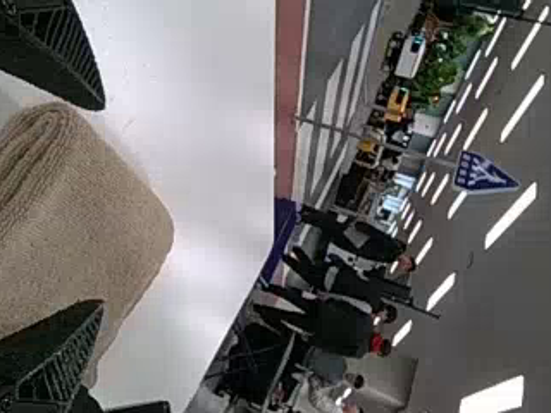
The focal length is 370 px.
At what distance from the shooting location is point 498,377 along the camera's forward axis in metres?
3.81

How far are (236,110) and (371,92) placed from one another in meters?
7.01

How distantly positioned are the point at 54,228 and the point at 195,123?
0.634 ft

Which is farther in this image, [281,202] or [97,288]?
[281,202]

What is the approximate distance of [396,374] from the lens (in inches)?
234.57

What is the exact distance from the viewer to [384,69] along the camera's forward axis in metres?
7.15

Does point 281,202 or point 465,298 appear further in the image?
point 465,298

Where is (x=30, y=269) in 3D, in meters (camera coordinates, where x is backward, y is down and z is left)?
(-0.226, 0.040, 0.156)

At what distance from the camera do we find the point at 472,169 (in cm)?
323.9

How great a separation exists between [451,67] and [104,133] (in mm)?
7908

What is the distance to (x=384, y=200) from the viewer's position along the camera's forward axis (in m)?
7.91

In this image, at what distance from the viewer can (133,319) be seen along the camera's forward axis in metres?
0.41

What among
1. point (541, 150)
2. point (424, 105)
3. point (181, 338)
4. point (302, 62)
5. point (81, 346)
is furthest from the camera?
point (424, 105)

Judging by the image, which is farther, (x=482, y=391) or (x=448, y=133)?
(x=448, y=133)

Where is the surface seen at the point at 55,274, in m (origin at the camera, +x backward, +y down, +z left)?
(-0.251, 0.048, 0.154)

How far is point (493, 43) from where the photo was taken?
6860 mm

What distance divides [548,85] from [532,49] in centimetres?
135.1

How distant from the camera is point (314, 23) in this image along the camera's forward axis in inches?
125.41

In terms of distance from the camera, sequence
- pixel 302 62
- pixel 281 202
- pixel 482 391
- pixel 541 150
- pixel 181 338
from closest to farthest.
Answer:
1. pixel 181 338
2. pixel 281 202
3. pixel 302 62
4. pixel 482 391
5. pixel 541 150

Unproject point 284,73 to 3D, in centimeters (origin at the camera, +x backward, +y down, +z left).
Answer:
(-303.9, -108.8, -7.2)

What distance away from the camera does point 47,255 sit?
23.8 centimetres

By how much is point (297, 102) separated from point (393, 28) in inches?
168.43

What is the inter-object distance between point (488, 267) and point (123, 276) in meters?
5.32
